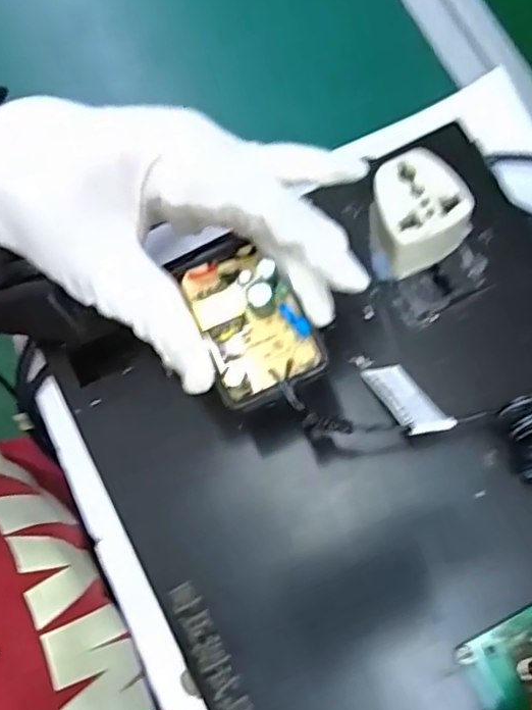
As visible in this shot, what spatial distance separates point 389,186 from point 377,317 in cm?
5.7

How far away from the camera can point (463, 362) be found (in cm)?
27.1

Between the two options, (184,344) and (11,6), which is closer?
(184,344)

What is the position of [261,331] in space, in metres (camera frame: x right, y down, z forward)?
(0.000, -0.008, 0.232)

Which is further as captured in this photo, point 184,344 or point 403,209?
point 403,209

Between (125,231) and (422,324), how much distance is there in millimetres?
134

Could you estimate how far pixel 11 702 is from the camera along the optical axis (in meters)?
0.236

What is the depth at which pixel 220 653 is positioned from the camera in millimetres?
249

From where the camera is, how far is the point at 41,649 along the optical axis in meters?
0.259

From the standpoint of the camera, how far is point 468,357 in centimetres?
27.2

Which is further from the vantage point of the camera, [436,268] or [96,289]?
[436,268]

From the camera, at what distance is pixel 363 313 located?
11.20 inches

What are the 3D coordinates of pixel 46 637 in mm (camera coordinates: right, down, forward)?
(-92, 120, 263)

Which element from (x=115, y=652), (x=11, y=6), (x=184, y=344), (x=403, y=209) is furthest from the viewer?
(x=11, y=6)

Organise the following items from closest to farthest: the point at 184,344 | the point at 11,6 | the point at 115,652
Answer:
the point at 184,344 → the point at 115,652 → the point at 11,6

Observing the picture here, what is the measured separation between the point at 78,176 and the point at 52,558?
6.33 inches

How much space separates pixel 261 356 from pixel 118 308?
55mm

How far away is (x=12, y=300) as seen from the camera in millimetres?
275

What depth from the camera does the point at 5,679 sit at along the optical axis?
23.9 cm

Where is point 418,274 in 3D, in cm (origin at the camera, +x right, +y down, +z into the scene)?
(7.1, -3.6, 28.2)

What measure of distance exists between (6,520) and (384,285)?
194mm

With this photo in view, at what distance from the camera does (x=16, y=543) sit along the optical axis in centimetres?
26.9

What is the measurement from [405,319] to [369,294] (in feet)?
0.066
